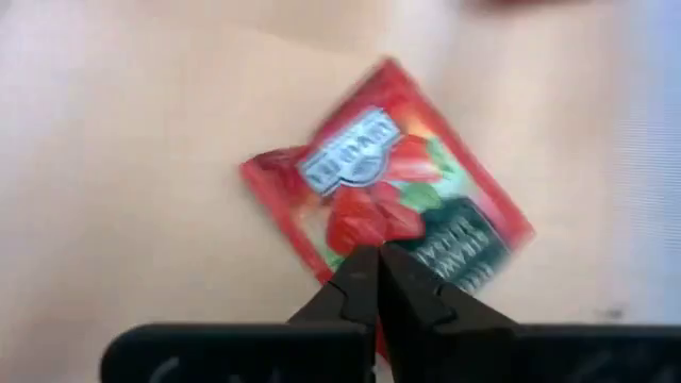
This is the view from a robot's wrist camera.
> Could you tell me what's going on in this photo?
A black gripper is positioned over a small, shiny red packet lying on a pale, blurry surface.
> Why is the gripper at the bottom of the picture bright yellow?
The gripper isn't yellow; it's black.
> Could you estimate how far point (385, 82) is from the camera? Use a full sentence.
The range from the camera to point (385, 82) is 12.1 cm.
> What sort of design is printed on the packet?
Red fruit with green leaves
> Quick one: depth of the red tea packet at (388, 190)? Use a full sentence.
The camera sees the red tea packet at (388, 190) at a depth of 11.0 cm.
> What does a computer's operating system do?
Manages hardware and runs programs
